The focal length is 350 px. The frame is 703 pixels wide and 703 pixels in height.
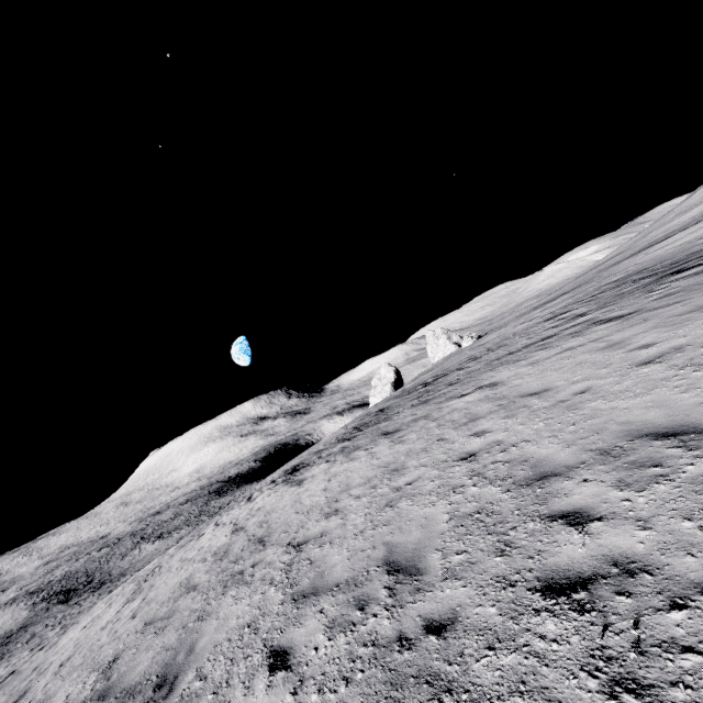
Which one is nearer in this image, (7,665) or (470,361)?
(470,361)

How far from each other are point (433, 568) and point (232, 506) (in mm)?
19704

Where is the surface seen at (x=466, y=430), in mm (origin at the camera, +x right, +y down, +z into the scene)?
(2957, 2023, 9055)

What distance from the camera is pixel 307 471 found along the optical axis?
50.9 ft

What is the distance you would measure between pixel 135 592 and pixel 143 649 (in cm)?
740

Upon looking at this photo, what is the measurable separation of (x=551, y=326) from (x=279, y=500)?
14.3 meters

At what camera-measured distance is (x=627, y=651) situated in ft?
8.55

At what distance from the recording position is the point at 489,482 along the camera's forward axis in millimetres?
6016

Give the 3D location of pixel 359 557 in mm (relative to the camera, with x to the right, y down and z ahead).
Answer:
(139, 3481, 5941)

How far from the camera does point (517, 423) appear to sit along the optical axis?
25.2 ft

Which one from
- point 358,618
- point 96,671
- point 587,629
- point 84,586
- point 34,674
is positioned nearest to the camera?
point 587,629

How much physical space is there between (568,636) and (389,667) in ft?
5.79

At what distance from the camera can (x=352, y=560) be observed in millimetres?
5973

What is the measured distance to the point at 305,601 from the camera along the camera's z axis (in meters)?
5.52

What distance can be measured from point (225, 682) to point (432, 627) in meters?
3.06

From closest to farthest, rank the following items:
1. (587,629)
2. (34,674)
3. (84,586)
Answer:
1. (587,629)
2. (34,674)
3. (84,586)

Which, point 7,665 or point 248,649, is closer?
point 248,649

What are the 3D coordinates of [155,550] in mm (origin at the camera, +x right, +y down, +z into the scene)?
(-39500, 40164, 70812)

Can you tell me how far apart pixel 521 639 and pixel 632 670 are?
33.5 inches

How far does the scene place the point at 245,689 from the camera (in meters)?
4.36

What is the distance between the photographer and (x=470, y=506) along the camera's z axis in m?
5.62

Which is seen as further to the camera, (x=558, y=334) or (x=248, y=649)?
(x=558, y=334)

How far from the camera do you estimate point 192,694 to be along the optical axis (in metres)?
4.79
